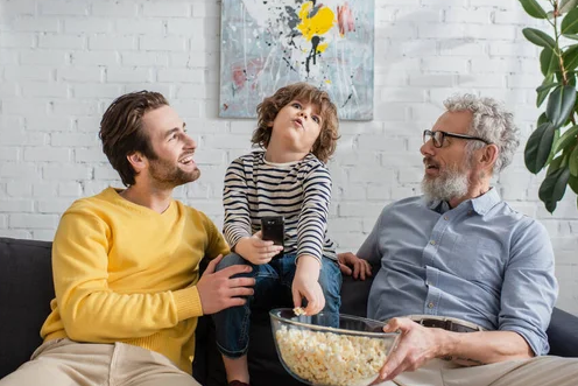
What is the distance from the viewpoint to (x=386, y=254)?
2.05m

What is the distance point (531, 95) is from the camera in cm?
369

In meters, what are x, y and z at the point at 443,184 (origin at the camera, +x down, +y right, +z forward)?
(-0.03, 0.48, 2.06)

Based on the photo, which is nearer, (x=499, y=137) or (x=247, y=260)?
(x=247, y=260)

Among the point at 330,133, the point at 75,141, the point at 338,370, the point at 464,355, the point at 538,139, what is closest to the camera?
the point at 338,370

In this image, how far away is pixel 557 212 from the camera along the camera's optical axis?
373 centimetres

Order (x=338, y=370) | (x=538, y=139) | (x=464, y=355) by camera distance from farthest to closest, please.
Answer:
(x=538, y=139) > (x=464, y=355) > (x=338, y=370)

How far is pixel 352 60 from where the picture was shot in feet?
11.8

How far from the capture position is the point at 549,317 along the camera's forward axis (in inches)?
71.8

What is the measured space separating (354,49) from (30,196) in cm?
196

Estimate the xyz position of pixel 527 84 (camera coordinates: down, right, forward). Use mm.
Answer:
(-603, 1323, 3689)

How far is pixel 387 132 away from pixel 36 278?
229cm

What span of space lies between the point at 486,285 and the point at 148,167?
3.33ft

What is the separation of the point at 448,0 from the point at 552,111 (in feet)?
3.35

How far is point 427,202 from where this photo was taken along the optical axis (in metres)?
2.10

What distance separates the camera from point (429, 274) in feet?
6.28

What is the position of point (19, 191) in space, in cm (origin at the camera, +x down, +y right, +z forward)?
(-1, -149, 358)

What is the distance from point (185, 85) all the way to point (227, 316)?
2150mm

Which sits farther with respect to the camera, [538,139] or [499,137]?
[538,139]

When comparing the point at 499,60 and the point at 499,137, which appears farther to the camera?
the point at 499,60

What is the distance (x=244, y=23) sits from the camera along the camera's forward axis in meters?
3.57

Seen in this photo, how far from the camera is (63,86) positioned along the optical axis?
140 inches

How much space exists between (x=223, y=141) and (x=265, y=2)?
79cm
